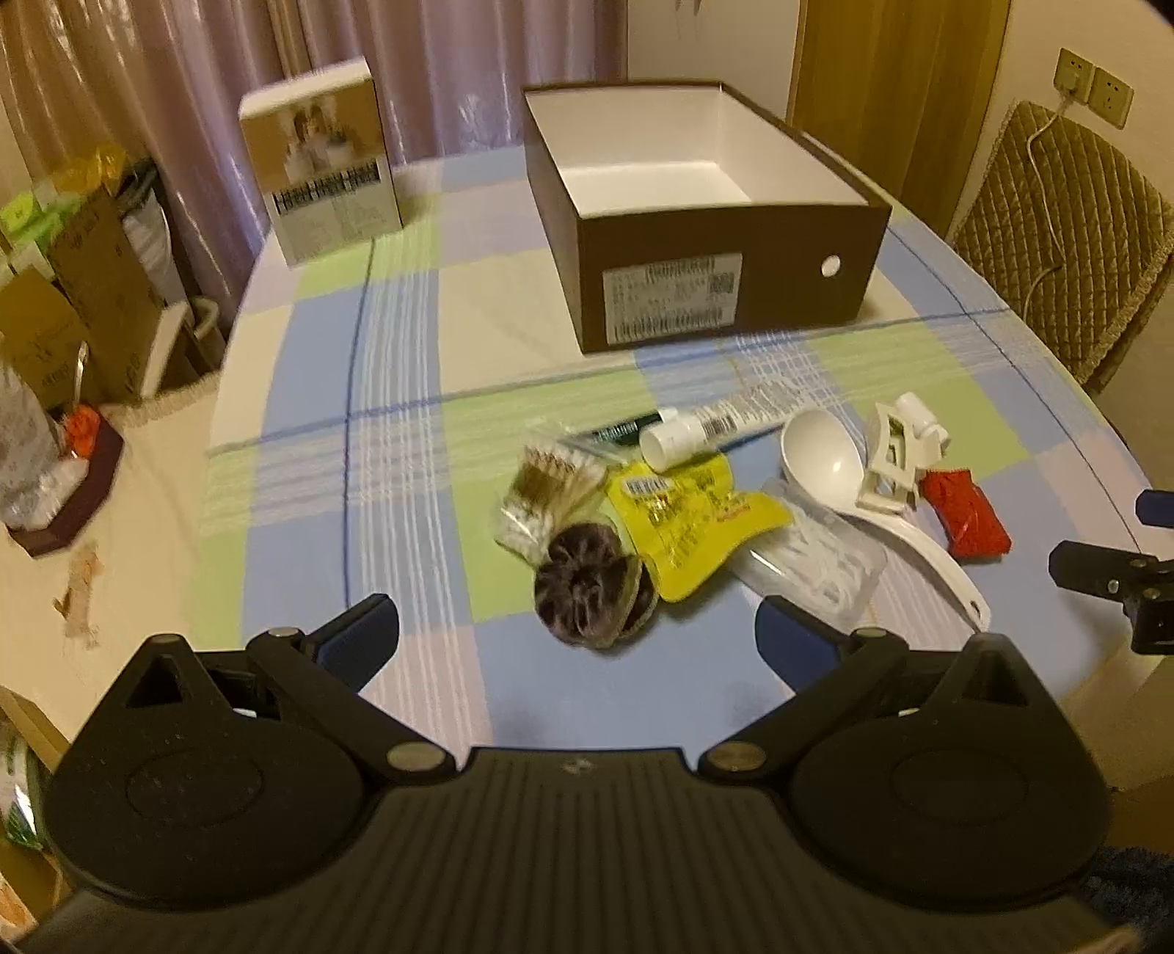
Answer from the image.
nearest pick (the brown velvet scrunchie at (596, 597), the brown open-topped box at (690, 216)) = brown velvet scrunchie
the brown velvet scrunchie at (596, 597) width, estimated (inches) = 2.4
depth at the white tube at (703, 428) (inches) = 12.7
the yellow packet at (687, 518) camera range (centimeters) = 28.0
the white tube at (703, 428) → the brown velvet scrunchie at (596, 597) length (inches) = 5.1
